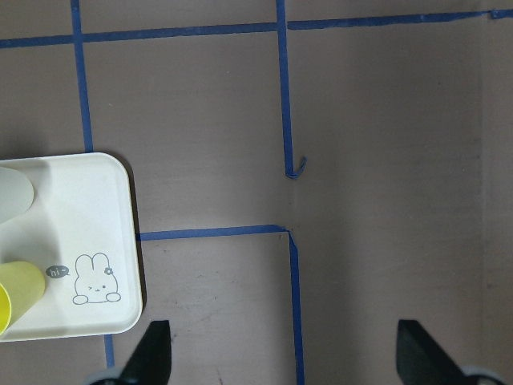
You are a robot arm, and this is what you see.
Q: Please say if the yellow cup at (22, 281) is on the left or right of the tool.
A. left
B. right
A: A.
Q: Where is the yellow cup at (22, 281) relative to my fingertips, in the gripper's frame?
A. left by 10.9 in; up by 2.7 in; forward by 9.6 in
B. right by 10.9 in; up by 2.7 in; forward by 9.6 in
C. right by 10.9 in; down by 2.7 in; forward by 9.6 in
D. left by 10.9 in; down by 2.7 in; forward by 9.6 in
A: D.
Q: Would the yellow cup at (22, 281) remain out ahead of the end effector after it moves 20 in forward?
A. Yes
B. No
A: B.
